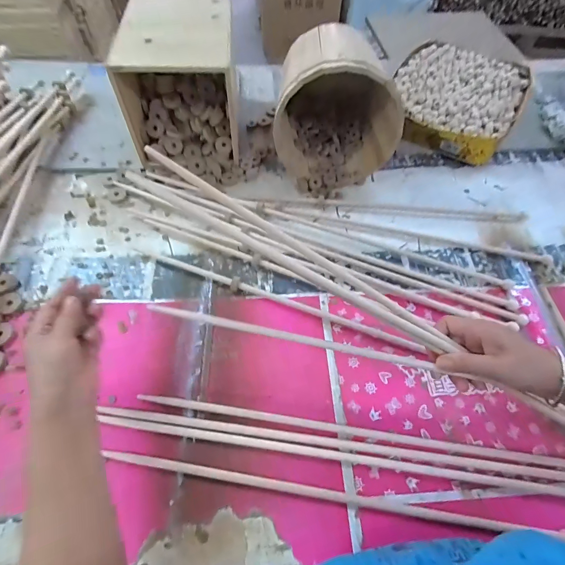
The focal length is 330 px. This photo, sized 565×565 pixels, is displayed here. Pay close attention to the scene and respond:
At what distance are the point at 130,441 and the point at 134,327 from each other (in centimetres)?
17.0

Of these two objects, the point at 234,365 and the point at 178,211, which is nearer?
the point at 234,365

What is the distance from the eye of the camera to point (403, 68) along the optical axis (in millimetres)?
805

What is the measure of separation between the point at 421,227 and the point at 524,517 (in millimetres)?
461

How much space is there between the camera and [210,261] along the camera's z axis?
0.591m

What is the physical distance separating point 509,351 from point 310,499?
0.951 feet

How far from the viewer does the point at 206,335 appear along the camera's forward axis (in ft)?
1.695

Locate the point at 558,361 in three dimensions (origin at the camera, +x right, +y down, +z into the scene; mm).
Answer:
(280, 80, 338)

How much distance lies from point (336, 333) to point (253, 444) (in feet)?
0.666

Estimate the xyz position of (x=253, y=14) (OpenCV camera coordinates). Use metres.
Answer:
(-0.193, -1.815, 2.256)

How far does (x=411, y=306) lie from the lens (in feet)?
1.820

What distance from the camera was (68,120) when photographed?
2.434 feet

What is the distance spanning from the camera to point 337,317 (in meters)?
0.537

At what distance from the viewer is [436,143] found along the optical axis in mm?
721

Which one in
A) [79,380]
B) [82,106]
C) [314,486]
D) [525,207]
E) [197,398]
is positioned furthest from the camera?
[82,106]

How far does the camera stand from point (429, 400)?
477mm

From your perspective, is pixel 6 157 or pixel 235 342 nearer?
pixel 235 342

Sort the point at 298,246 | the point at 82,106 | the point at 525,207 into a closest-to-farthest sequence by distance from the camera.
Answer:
the point at 298,246 → the point at 525,207 → the point at 82,106

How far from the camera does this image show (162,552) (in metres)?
0.380

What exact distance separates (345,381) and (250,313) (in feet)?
0.584

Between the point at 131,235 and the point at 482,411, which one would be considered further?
the point at 131,235

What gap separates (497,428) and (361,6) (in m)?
2.201

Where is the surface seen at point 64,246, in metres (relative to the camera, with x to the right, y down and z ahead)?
(-0.387, -0.064, 0.593)
